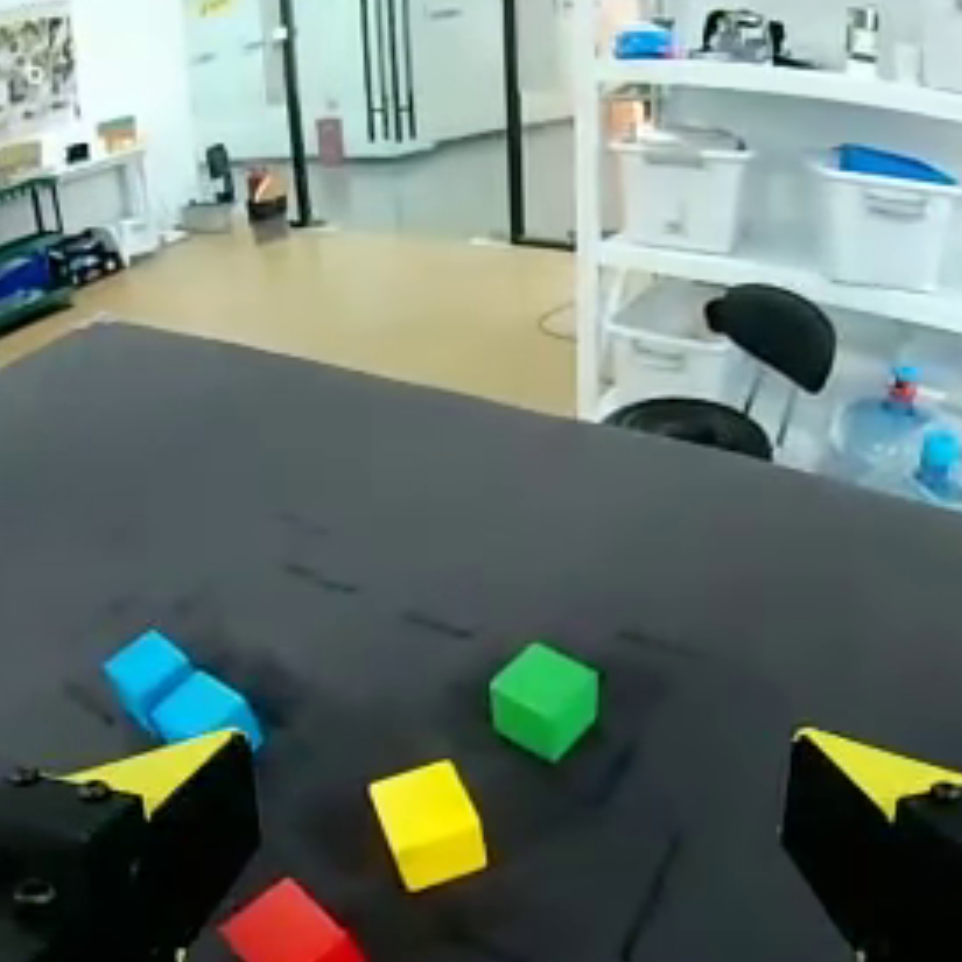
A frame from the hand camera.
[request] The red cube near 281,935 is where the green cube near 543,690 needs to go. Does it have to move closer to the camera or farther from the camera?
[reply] Closer.
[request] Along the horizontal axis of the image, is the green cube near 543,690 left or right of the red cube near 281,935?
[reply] Right.
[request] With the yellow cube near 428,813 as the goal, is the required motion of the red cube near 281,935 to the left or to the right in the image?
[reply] Right.
